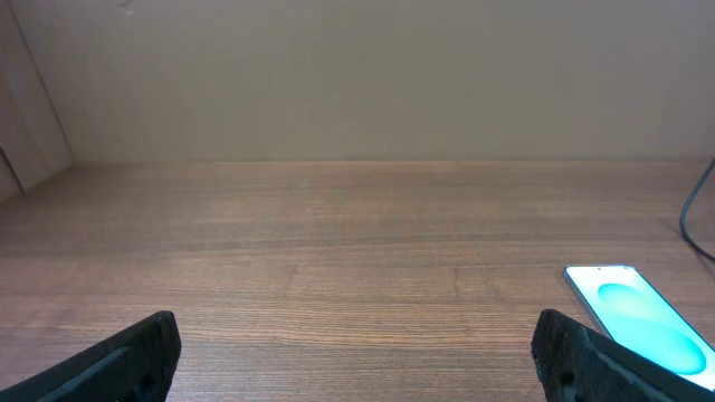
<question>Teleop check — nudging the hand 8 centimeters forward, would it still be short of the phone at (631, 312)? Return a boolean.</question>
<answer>True</answer>
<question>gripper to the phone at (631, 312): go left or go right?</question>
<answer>Right.</answer>
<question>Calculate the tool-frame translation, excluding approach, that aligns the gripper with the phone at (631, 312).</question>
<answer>Right: 24.1 centimeters, then down: 15.3 centimeters.</answer>
